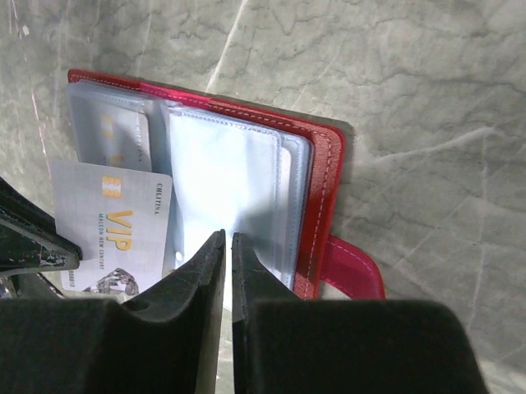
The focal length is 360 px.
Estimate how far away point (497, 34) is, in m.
0.08
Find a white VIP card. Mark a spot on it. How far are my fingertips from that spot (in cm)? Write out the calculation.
Where the fingertips would meet: pixel (228, 240), depth: about 14.9 cm
White VIP card: pixel (111, 200), depth: about 17.1 cm
Ahead = object depth - fingertip depth = 17.1 - 14.9 = 2.2 cm
Right of the fingertips: about -5.7 cm
Down from the fingertips: about -1.6 cm
Straight-line distance = sqrt(ahead^2 + right^2 + down^2) = sqrt(2.2^2 + (-5.7)^2 + (-1.6)^2) = 6.3 cm
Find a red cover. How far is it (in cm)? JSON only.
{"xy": [326, 137], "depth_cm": 11.7}
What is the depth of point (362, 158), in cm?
11.6
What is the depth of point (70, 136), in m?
0.23
